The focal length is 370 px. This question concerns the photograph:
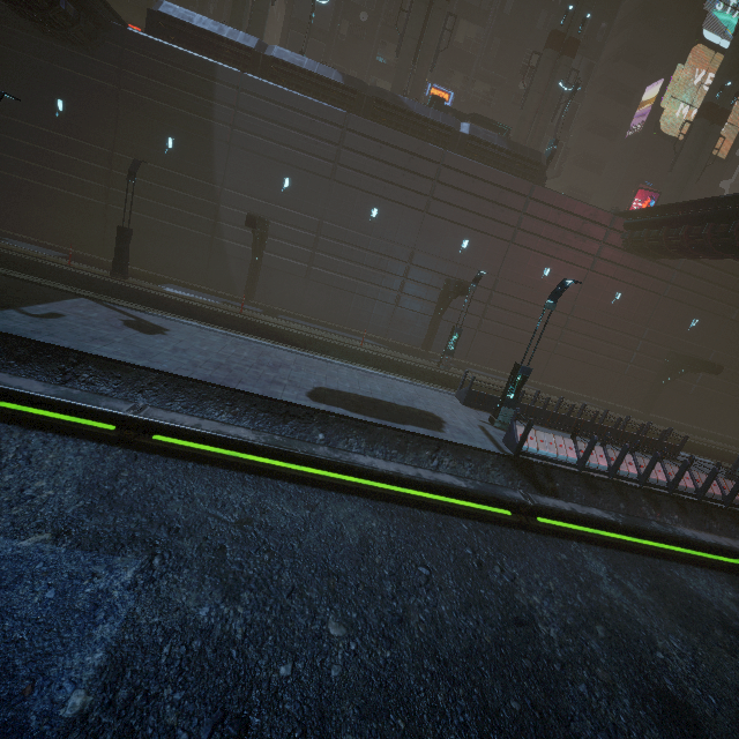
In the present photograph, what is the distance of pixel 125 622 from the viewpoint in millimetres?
4844

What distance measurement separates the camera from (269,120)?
20938mm

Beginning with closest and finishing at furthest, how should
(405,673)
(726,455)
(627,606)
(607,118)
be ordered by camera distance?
1. (405,673)
2. (627,606)
3. (726,455)
4. (607,118)

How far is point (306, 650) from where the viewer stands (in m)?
5.20

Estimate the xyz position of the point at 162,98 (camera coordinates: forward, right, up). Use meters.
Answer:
(20.08, -11.26, 14.71)

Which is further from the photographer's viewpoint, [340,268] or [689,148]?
[689,148]

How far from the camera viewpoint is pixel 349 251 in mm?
23219

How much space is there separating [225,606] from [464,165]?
963 inches

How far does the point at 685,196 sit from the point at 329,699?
38442mm

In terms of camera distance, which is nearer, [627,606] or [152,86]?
[627,606]

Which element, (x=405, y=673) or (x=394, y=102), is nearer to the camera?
(x=405, y=673)

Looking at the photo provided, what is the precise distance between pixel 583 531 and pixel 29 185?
30.9 meters

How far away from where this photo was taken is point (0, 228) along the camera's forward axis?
70.3 feet

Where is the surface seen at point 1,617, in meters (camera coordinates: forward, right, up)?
(4.50, -4.48, -3.02)

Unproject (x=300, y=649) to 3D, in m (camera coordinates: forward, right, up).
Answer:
(5.19, -0.97, -3.93)

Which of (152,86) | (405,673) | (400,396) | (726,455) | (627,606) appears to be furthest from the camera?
(726,455)

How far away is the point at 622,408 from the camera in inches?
1072

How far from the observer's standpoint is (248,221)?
18.9 meters

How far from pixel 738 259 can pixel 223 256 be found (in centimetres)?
2847

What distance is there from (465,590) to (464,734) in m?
2.49

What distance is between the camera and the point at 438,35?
2398 centimetres

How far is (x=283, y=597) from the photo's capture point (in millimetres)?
5867

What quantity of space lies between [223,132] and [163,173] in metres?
4.18
